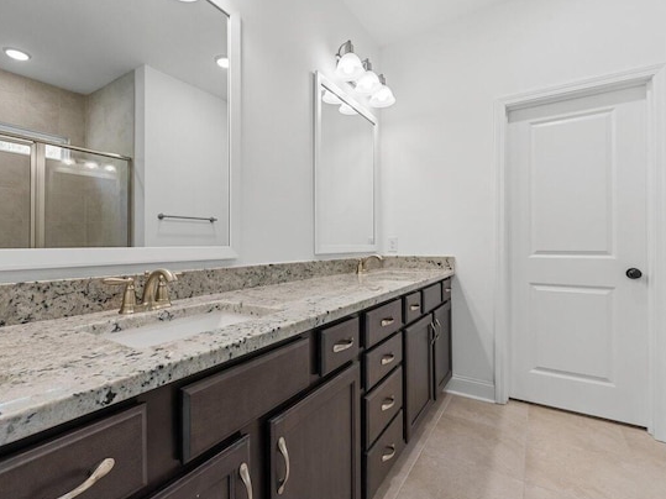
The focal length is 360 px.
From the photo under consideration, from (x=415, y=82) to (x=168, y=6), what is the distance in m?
1.94

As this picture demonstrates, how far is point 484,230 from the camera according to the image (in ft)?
8.01

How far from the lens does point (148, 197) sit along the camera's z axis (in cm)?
114

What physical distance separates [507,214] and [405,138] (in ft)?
2.96

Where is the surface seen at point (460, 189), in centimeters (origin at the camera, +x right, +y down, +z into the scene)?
(87, -41, 253)

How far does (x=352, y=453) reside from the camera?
114 centimetres

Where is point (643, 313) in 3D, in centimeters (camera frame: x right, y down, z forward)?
(171, 35, 211)

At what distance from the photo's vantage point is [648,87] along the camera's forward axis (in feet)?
6.83

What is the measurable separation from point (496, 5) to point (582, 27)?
545mm

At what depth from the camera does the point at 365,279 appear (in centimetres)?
197

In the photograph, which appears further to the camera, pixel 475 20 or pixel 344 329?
pixel 475 20

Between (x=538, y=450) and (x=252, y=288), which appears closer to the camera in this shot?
(x=252, y=288)

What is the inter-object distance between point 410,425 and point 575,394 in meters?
1.28

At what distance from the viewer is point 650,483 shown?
1628mm

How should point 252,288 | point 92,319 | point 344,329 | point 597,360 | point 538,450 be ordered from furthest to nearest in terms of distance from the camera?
point 597,360 > point 538,450 > point 252,288 > point 344,329 > point 92,319

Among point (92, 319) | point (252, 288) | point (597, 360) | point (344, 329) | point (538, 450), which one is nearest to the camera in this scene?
point (92, 319)

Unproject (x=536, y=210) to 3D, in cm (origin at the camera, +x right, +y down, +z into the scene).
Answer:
(129, -25, 237)

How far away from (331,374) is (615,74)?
233cm

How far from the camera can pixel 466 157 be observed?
2508 millimetres

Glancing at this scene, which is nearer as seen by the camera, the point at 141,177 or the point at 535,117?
the point at 141,177

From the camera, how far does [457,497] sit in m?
1.49

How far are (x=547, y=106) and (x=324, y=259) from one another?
173cm

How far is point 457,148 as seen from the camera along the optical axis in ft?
8.34
